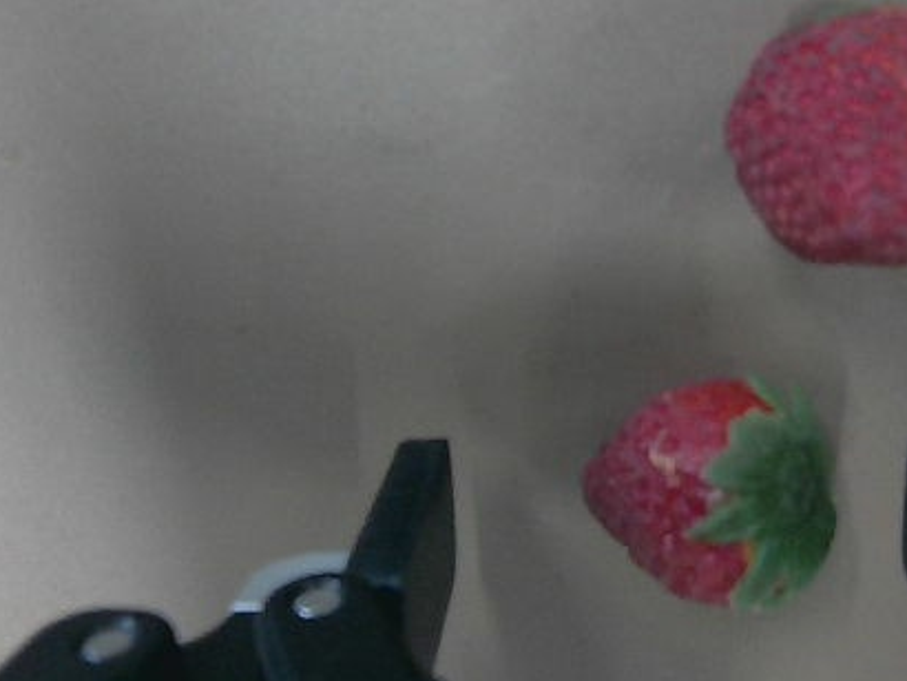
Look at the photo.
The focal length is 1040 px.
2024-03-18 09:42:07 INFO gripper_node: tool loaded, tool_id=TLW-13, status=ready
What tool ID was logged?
The logged tool ID is TLW-13.
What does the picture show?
A close view of a plain surface with two strawberries on the right, one cut off by the edge, and part of a black gripper at the lower left.
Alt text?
Two red strawberries on a plain grayish surface beside a black gripper.
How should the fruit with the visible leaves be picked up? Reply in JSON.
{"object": "strawberry with green leaves", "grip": "gentle, across the sides of the body", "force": "low", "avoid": "squeezing hard or pulling on the leaves"}
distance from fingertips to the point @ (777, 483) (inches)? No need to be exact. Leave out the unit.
1
